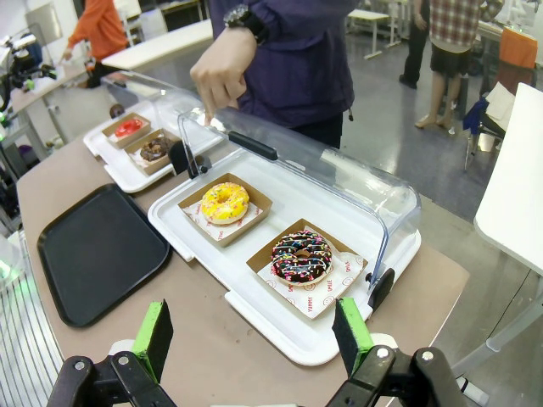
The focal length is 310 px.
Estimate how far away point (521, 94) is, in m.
0.939
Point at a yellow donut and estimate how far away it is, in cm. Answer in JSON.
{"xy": [225, 203], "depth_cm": 56.3}
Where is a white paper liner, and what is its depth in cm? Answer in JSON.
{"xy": [311, 298], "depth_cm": 43.2}
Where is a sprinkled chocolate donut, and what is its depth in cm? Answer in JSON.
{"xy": [302, 254], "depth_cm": 46.2}
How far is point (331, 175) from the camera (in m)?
0.366
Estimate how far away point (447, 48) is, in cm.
175.1
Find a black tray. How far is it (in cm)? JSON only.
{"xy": [100, 249], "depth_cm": 56.1}
